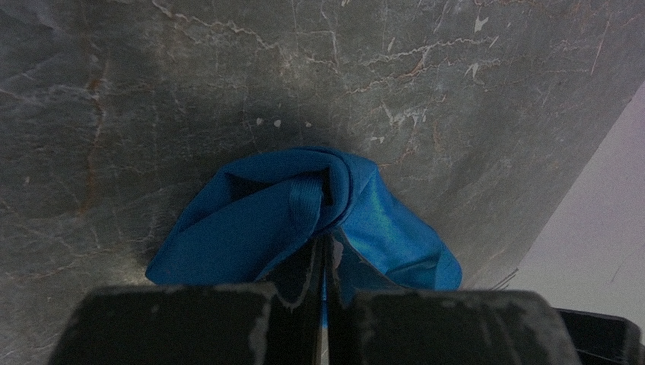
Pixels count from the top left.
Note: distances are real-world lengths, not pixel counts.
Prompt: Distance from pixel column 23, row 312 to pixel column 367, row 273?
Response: 0.096 m

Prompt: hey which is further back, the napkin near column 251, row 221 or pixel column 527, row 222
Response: pixel column 527, row 222

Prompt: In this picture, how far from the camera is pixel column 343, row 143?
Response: 0.141 m

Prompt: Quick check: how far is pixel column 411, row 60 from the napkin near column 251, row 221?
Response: 0.096 m

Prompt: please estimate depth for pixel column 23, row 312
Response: 0.091 m

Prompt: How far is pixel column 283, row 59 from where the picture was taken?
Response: 0.103 m

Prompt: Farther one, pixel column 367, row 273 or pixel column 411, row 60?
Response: pixel column 411, row 60

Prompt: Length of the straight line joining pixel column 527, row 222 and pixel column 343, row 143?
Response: 0.490 m

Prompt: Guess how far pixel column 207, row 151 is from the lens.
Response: 0.102 m

